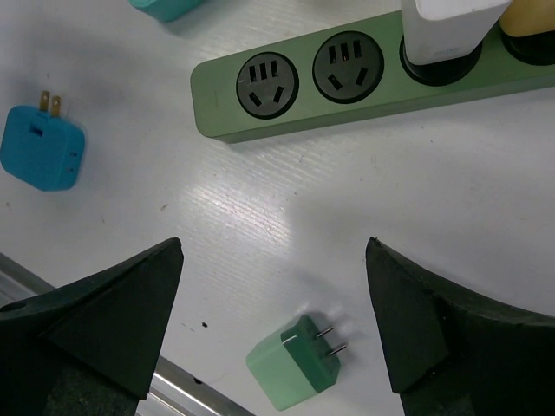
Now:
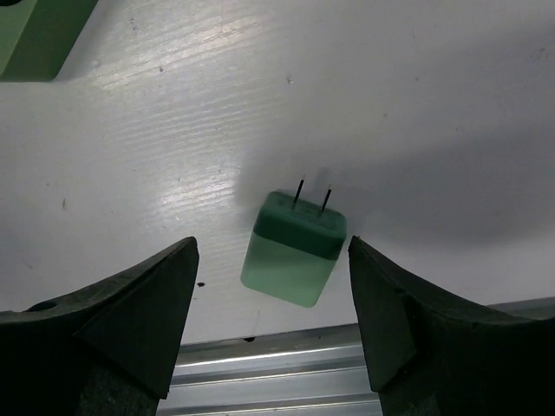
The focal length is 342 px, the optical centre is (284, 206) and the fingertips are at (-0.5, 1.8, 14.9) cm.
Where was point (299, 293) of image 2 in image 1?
[278, 395]
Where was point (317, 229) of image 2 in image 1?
[320, 365]
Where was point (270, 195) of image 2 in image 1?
[304, 317]
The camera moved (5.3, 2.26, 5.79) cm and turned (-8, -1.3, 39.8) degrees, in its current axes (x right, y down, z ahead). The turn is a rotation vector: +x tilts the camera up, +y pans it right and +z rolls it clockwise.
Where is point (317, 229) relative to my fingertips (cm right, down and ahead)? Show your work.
Same point in image 1: (320, 365)
Lens distortion: small
Corrected for the turn = (320, 365) rotated by (8, 1.3, -39.8) degrees = (400, 255)
Parallax in x = 400 − 317 = 83 px
Pixels from centre = 400 − 284 = 116 px
Depth = (focal length × move right − pixels from centre × move ahead) / parallax = (342 × 5.3 − 116 × 5.79) / 83 = (1812.6 − 671.64) / 83 = 1140.96 / 83 = 13.7 cm
Right of the camera = (x − centre x) × depth / focal length = (317 − 284) × 13.7 / 342 = 1.3 cm
Down from the camera = (y − centre y) × depth / focal length = (229 − 206) × 13.7 / 342 = 0.9 cm
Offset = (right, down, depth) − fingertips = (1.3, 0.9, 13.7) − (-0.5, 1.8, 14.9) = (1.8, -0.9, -1.2) cm
Between the fingers? maybe
